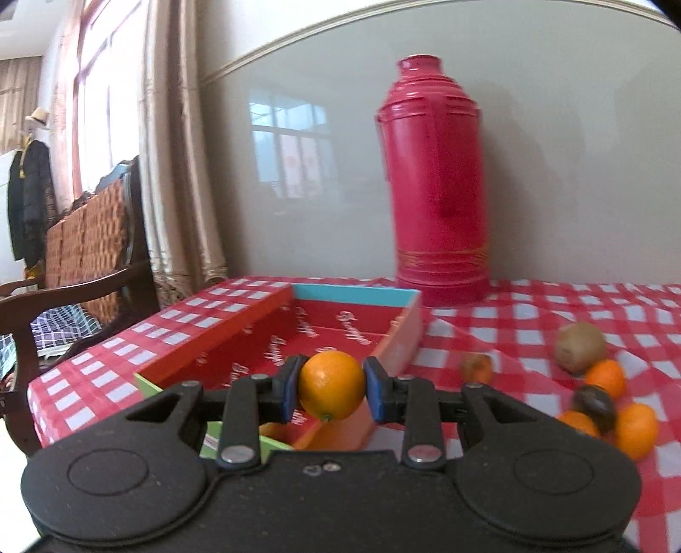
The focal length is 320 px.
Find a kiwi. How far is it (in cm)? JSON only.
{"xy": [580, 344], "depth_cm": 21.0}
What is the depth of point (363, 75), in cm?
50.5
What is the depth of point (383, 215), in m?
0.576
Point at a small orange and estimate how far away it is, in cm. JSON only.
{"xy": [332, 381], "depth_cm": 11.5}
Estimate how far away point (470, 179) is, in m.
0.368
